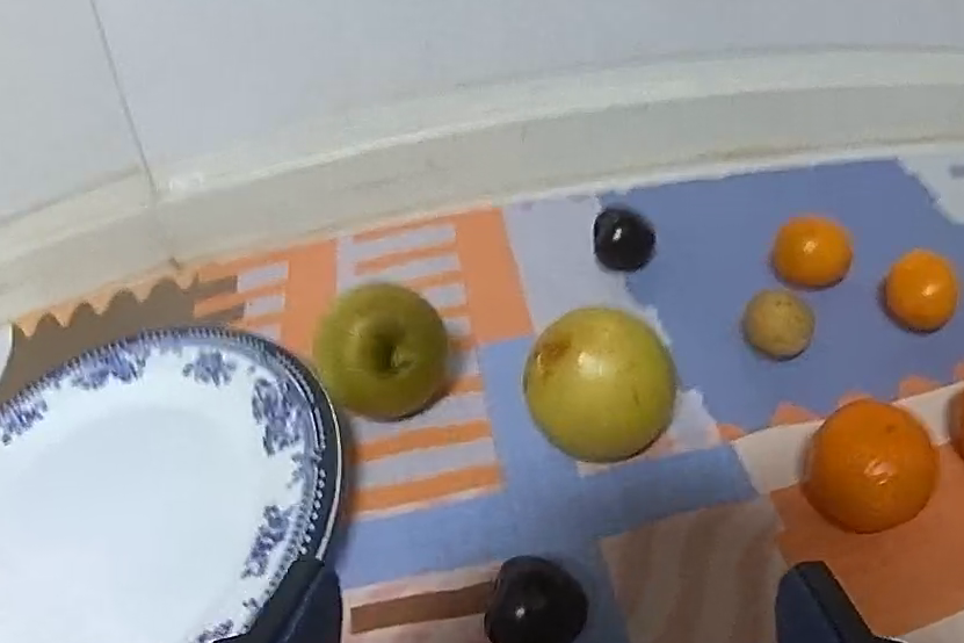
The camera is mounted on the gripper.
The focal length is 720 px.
The green apple seen at column 382, row 341 has a width of 4.8 centimetres.
In camera coordinates, the blue-and-white plate seen at column 117, row 519 has a depth of 22.8 centimetres.
Measured from the camera, the green apple seen at column 382, row 341 is 23.7 centimetres away.
